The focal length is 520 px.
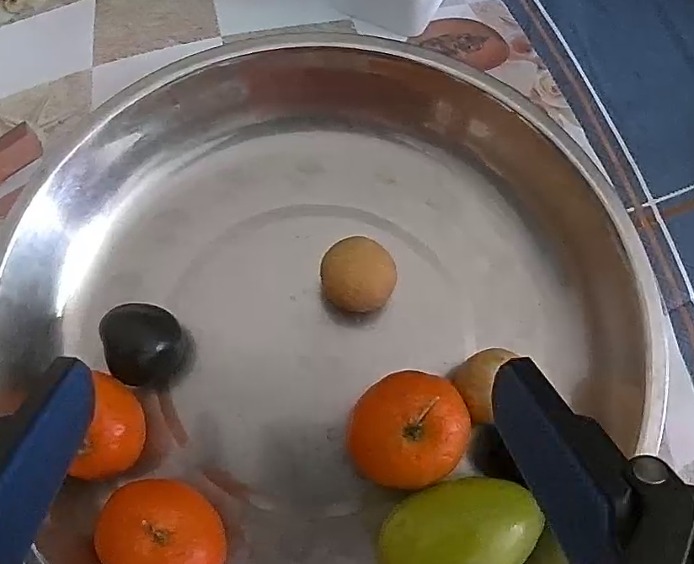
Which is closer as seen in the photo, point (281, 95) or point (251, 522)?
point (251, 522)

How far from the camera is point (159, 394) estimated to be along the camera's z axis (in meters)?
0.17

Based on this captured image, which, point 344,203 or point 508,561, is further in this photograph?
point 344,203

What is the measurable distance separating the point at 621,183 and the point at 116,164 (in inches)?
8.54

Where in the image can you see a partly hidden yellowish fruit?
(483,378)

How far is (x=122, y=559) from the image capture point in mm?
125

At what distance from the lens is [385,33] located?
0.23 meters

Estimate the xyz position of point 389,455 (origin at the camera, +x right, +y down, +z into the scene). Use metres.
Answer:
(0.013, 0.051, 0.145)

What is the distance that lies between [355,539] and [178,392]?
8.0 centimetres

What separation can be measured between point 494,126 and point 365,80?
5.4cm

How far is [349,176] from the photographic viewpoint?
203 millimetres

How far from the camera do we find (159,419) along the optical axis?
17.0 cm

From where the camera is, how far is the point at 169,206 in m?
0.19

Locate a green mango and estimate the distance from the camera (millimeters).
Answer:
[459, 539], 131 millimeters

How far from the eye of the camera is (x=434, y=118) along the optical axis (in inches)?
7.72

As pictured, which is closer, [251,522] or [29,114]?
[251,522]

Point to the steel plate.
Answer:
[588,163]

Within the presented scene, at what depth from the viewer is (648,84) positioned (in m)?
0.23

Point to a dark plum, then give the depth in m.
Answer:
(141, 345), 0.157 m

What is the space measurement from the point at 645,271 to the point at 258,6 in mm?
217

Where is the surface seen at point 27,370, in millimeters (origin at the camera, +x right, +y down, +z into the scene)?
(-110, 34, 155)
